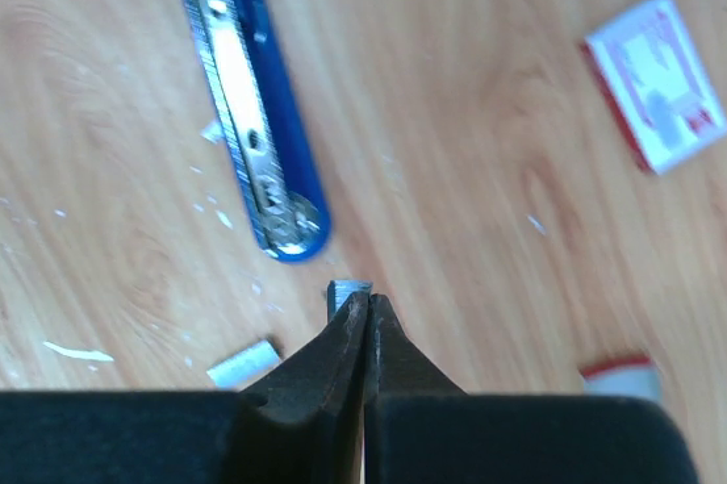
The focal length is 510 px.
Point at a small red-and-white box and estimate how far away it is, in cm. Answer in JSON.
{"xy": [644, 55], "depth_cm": 22.3}
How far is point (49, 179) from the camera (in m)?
0.240
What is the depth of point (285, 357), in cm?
26.6
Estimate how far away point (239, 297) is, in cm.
25.8
